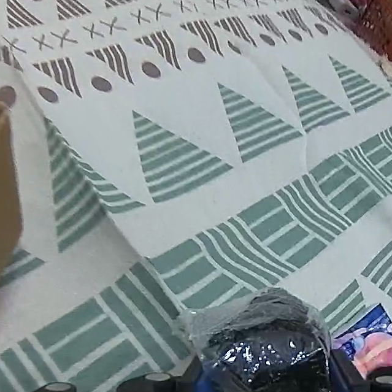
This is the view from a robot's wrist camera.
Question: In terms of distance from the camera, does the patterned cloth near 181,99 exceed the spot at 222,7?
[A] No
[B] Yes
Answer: [A] No

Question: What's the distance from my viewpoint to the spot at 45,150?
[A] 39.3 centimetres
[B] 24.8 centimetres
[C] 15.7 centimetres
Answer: [B] 24.8 centimetres

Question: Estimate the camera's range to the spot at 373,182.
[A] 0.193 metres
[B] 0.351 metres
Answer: [B] 0.351 metres

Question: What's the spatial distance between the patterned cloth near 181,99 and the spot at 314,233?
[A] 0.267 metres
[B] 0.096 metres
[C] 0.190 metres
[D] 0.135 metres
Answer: [D] 0.135 metres

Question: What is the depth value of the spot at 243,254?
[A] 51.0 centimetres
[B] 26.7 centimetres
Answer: [B] 26.7 centimetres

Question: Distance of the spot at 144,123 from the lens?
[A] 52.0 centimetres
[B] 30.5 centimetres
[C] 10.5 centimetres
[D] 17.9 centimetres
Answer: [B] 30.5 centimetres

